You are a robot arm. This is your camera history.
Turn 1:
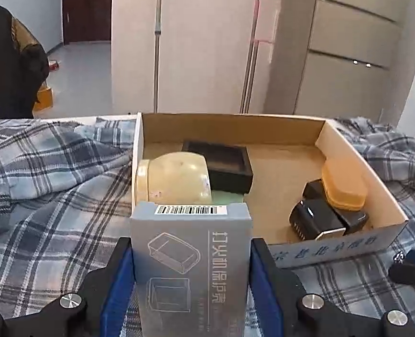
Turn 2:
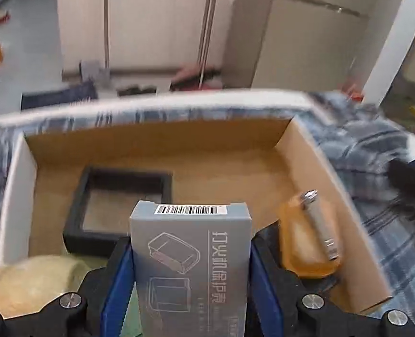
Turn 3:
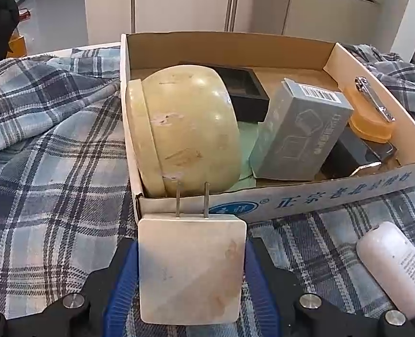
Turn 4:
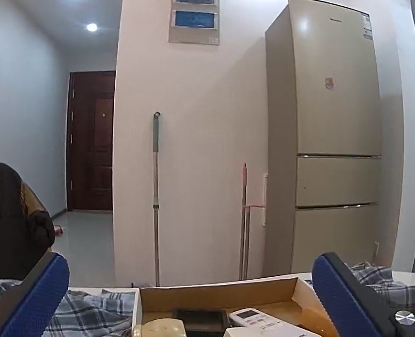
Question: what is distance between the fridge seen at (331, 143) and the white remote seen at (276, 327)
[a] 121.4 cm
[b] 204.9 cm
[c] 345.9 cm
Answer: [a]

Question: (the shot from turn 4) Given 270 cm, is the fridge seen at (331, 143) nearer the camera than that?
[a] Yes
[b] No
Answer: [a]

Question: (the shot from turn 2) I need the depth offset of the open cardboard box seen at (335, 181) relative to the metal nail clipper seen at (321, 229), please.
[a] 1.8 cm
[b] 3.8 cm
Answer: [b]

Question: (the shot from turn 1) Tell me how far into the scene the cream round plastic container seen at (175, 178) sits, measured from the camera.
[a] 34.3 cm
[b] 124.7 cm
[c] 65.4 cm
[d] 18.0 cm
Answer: [d]

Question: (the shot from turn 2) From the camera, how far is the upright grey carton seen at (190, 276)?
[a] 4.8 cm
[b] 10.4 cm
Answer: [b]

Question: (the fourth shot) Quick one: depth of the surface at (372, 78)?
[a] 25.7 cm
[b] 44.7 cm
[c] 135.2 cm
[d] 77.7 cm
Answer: [c]

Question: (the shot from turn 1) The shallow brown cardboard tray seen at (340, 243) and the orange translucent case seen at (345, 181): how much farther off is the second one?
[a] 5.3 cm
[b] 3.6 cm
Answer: [a]

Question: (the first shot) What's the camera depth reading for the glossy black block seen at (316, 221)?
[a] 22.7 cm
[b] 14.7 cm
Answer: [a]

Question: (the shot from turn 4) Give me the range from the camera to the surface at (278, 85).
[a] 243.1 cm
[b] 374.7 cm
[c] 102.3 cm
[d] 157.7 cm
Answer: [d]

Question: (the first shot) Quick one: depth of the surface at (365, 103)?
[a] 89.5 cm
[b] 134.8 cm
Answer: [b]

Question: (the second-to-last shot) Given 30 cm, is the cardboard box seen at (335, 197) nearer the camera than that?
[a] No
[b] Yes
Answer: [b]

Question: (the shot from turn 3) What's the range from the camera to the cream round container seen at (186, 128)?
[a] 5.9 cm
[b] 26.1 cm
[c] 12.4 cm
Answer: [c]

